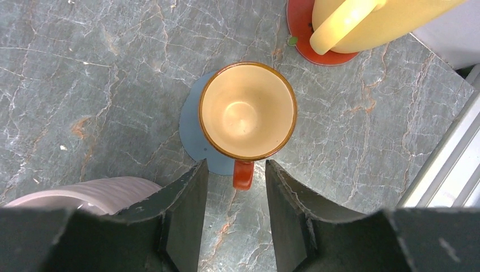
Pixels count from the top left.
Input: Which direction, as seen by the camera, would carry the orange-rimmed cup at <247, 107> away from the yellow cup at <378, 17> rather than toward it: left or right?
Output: left
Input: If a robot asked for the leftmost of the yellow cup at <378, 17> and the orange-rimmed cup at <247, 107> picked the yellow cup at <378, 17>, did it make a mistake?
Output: yes
